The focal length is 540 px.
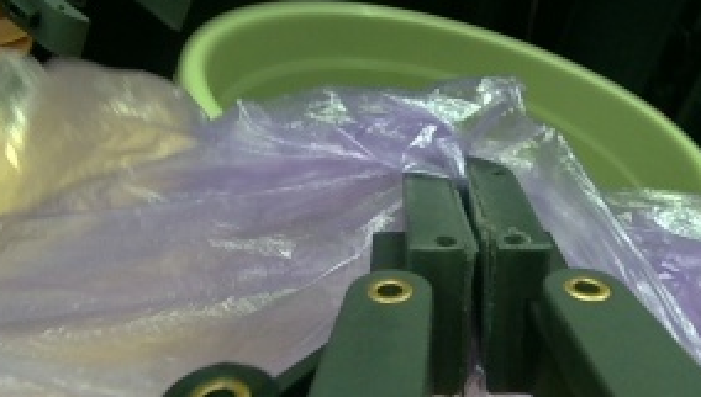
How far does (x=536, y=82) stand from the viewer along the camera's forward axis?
1.005 feet

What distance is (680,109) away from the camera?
4.582 ft

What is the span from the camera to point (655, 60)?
1352 mm

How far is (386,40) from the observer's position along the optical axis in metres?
0.308

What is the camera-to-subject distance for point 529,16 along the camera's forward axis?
1.448 meters

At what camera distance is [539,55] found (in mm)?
303

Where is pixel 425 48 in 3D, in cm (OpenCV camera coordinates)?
(4.5, -8.9, 31.0)

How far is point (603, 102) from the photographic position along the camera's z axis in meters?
0.285

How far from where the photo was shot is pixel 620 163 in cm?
28.1

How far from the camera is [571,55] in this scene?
1472mm
